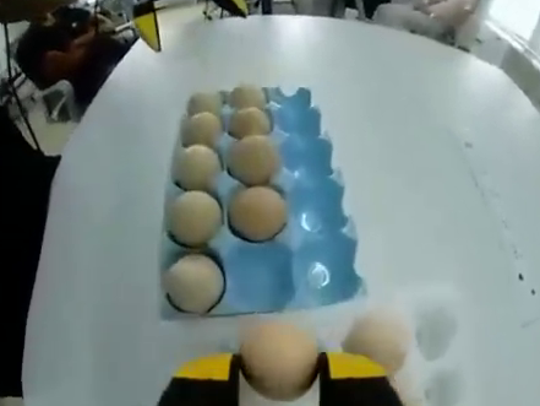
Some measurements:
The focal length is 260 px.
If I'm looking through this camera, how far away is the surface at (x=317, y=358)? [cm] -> 9.4 centimeters
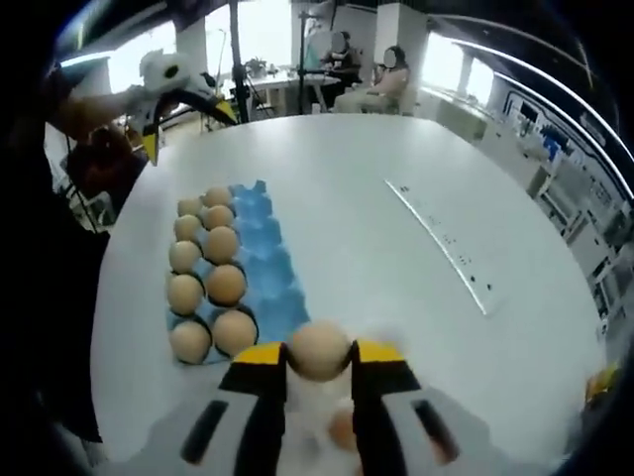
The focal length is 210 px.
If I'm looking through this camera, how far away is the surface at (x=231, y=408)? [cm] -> 4.7 centimeters
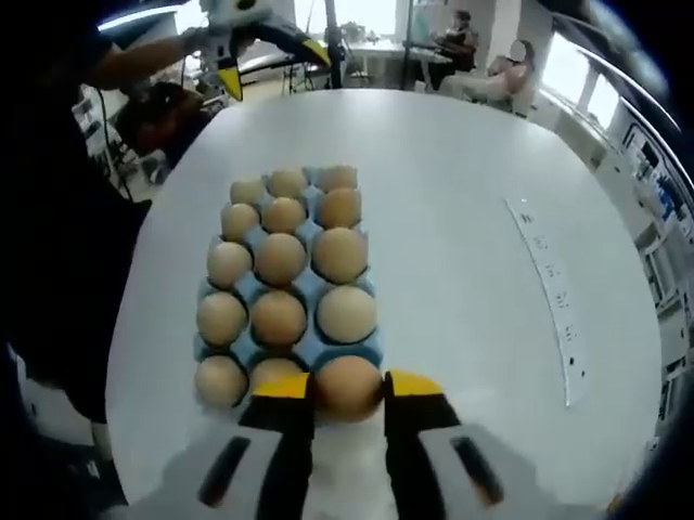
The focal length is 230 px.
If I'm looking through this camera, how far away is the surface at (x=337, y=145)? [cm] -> 31.0 centimeters
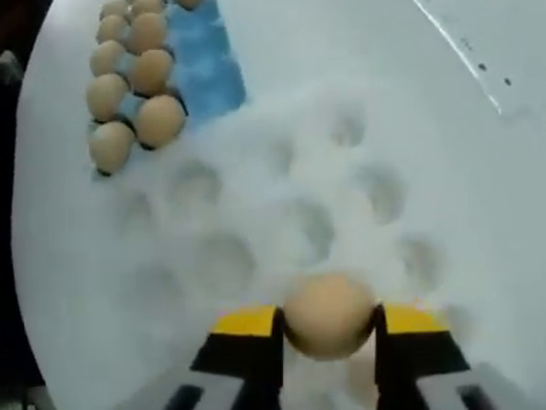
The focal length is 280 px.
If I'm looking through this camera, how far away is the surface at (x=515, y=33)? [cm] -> 21.0 centimeters
